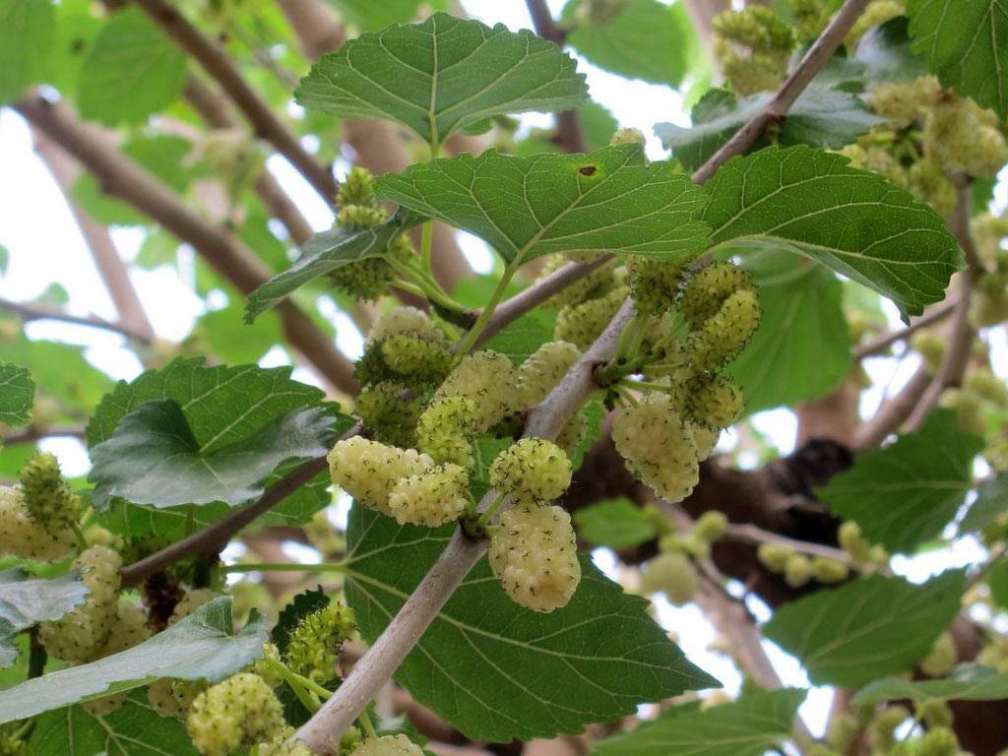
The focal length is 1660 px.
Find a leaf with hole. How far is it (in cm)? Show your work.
Position in the image: (559, 202)
Edge pixels: (375, 186), (696, 214)
Size in pixels = √((696 − 375)² + (214 − 186)²) = 322 px
Real size ≈ 6.7 cm
Distance = focal length × real size / size in pixels = 1660 × 6.7 / 322 = 34.5 cm
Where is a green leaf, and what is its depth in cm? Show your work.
Position in the image: (512, 641)
Edge pixels: (348, 584), (715, 683)
Size in pixels = √((715 − 348)² + (683 − 584)²) = 380 px
Real size ≈ 8.7 cm
Distance = focal length × real size / size in pixels = 1660 × 8.7 / 380 = 38.0 cm
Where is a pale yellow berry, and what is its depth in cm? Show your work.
Position in the image: (536, 556)
Edge pixels: (524, 504), (548, 611)
Size in pixels = √((548 − 524)² + (611 − 504)²) = 110 px
Real size ≈ 2.1 cm
Distance = focal length × real size / size in pixels = 1660 × 2.1 / 110 = 31.7 cm
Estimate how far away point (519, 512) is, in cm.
32.0
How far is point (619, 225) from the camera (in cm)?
35.0
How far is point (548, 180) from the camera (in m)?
0.346
